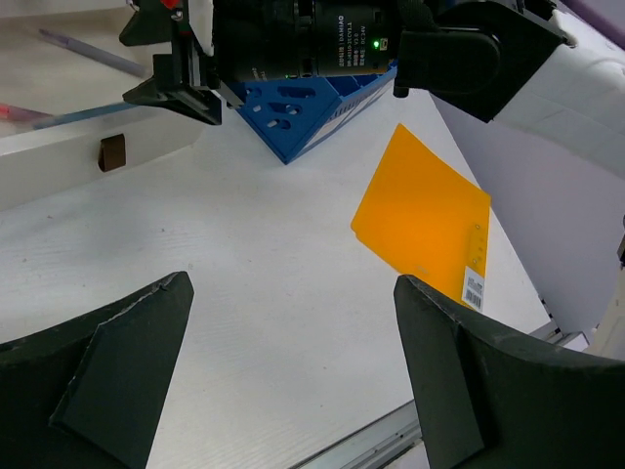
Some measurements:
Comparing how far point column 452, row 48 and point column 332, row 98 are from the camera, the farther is point column 332, row 98.
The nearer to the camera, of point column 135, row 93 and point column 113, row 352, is point column 113, row 352.
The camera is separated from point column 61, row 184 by 33.1 centimeters.
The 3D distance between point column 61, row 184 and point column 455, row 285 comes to 52.5 centimeters.
